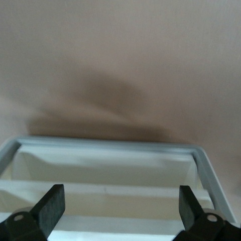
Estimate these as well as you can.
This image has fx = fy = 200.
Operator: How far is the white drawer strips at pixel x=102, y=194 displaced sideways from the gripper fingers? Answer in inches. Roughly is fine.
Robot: For the white drawer strips at pixel x=102, y=194: 1in left.
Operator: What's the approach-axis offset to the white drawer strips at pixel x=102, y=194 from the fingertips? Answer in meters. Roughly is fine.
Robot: 0.05m along the approach axis.
